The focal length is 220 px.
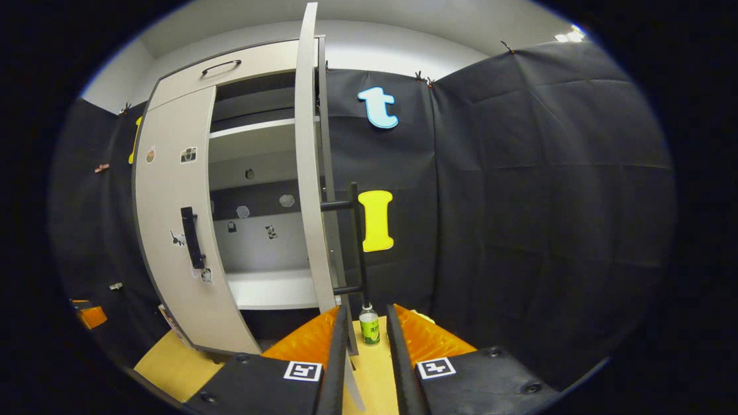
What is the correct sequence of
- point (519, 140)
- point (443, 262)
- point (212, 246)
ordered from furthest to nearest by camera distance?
point (443, 262) > point (519, 140) > point (212, 246)

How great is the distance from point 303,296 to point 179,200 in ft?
1.29

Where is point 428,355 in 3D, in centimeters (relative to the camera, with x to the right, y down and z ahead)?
(2.8, 7.6, 7.1)

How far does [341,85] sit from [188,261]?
95.1 cm

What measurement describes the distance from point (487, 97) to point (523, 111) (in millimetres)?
209

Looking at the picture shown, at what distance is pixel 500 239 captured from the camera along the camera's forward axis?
753mm

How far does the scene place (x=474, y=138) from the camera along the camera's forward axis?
850mm

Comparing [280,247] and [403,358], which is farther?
[280,247]

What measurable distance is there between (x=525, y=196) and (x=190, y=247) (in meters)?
1.01

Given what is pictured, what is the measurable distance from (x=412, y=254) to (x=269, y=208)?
670mm

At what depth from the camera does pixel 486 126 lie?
767 mm

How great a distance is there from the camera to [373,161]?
885 millimetres

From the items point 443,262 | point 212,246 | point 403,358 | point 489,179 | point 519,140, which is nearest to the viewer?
point 403,358

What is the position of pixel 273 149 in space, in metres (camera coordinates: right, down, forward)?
(-0.300, -0.211, 0.598)

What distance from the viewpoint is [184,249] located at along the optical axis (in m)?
0.34

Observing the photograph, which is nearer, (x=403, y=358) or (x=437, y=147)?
(x=403, y=358)

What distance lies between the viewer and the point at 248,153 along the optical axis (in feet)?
1.90

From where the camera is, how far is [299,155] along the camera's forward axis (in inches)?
5.90

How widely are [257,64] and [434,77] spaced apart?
1.02 metres

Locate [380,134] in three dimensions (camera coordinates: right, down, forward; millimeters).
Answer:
(54, -372, 894)

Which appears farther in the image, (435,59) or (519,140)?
(435,59)

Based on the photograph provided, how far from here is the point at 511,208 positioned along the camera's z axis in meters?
0.70

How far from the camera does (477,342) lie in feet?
2.50
